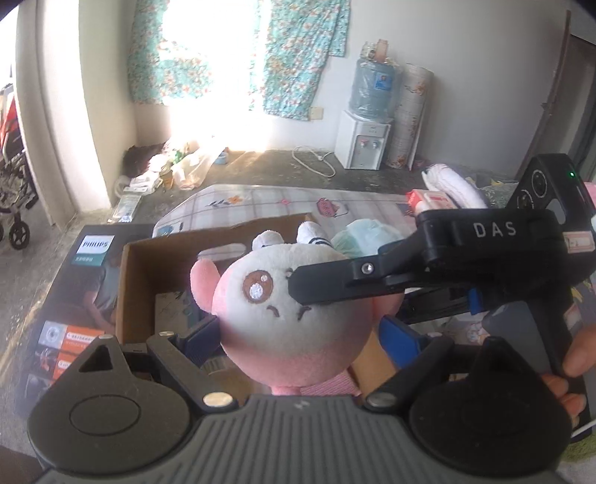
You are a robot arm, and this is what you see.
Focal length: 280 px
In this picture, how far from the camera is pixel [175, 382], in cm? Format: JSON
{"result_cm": 6.9}

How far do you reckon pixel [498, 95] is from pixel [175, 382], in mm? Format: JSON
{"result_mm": 2589}

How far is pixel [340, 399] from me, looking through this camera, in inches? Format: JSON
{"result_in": 2.4}

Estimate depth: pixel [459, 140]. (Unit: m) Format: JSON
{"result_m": 1.881}

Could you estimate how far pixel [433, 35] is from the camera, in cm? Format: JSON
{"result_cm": 130.4}

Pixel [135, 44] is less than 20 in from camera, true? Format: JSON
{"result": false}

